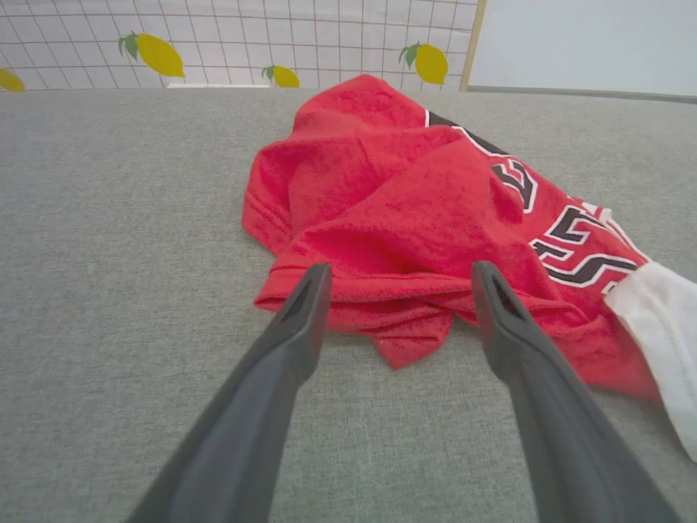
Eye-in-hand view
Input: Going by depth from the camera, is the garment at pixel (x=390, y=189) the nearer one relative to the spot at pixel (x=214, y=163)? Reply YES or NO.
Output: YES
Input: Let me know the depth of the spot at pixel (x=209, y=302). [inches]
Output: 7.0 in
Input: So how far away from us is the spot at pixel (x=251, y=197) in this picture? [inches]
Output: 7.7 in
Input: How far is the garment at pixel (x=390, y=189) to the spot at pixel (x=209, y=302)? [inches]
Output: 4.0 in
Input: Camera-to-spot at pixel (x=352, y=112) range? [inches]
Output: 9.5 in
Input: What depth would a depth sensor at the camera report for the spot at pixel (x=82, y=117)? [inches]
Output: 11.7 in
